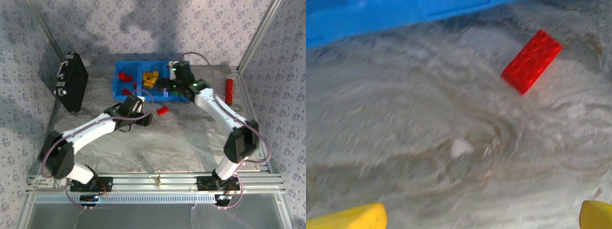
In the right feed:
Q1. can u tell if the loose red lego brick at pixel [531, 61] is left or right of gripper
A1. right

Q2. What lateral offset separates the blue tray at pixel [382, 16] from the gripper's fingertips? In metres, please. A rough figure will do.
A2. 0.08 m left

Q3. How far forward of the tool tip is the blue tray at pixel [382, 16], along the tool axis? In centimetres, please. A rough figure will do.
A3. approx. 14 cm

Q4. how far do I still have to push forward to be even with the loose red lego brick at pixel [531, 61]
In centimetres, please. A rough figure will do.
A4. approx. 16 cm

